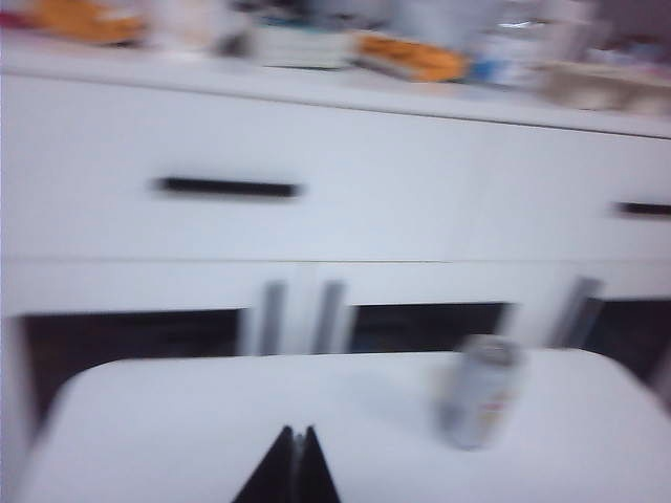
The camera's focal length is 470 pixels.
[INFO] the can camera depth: 18.2 inches.
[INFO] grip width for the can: 2.2 inches.
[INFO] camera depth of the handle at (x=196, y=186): 19.9 inches.
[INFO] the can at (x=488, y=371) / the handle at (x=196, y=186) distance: 13.9 inches.
